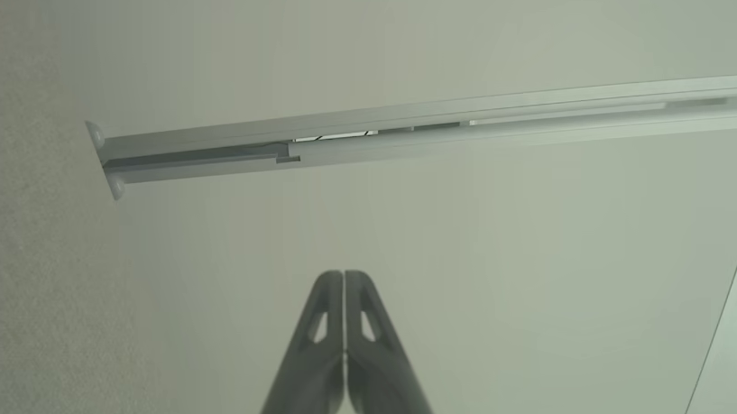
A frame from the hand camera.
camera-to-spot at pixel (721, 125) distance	74.1 centimetres
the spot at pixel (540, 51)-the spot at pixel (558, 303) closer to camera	the spot at pixel (540, 51)
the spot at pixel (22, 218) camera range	22.7 centimetres
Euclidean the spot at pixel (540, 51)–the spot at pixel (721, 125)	35.8 centimetres
